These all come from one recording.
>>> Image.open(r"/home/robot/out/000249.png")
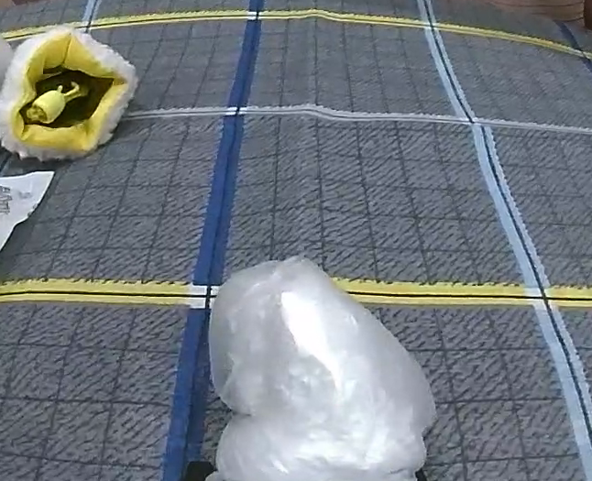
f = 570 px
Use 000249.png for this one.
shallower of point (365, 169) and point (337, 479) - point (337, 479)
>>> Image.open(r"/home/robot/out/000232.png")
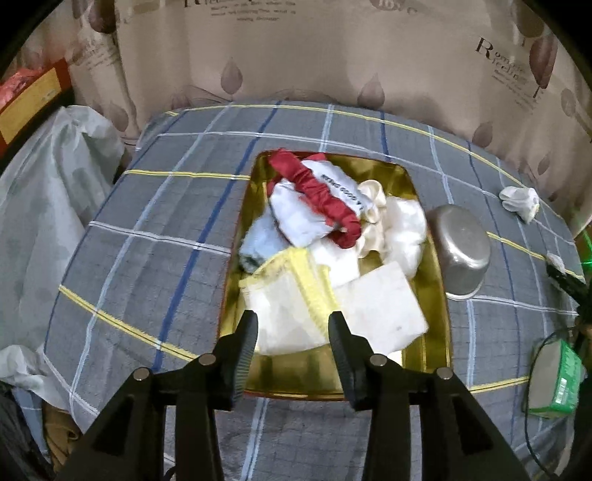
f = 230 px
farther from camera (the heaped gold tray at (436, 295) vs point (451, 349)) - the heaped gold tray at (436, 295)
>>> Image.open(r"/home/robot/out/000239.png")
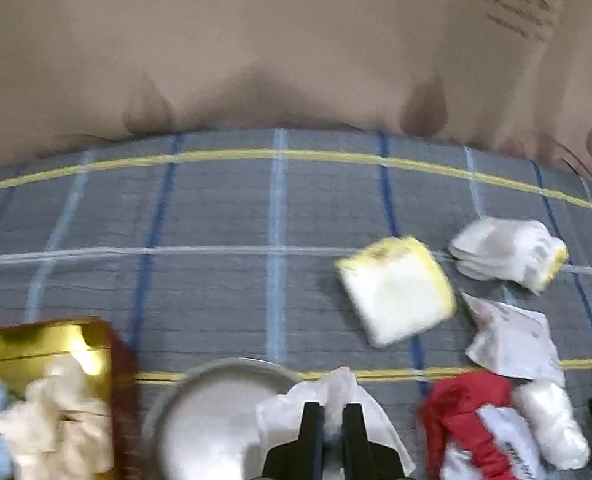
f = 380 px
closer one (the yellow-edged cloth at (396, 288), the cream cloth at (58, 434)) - the cream cloth
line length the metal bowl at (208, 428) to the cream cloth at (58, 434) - 0.101 meters
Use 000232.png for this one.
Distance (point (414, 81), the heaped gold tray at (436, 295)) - 0.398 meters
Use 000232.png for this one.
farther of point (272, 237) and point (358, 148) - point (358, 148)
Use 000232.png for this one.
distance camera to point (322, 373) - 0.173 meters
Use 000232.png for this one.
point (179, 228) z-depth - 0.241 meters
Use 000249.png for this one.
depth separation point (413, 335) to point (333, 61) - 0.133 meters
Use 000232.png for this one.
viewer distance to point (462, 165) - 0.327 meters
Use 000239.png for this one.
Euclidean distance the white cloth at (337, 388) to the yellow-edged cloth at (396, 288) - 0.142 meters
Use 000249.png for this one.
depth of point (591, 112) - 0.264 meters
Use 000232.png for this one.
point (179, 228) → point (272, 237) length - 0.123 meters
